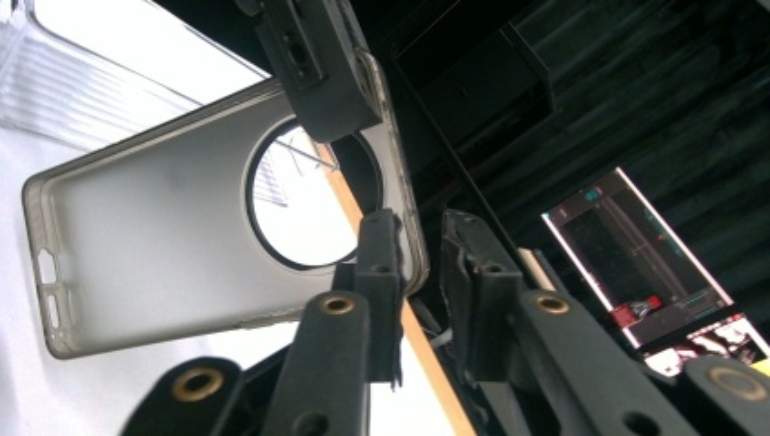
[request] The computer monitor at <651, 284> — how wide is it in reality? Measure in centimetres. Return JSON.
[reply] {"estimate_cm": 34.9}
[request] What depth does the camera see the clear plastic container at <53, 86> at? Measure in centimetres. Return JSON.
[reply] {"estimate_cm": 26.6}
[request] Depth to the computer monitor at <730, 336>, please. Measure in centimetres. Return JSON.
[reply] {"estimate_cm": 130.4}
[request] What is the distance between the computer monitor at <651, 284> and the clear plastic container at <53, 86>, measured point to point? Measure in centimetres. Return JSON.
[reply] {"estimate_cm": 170.4}
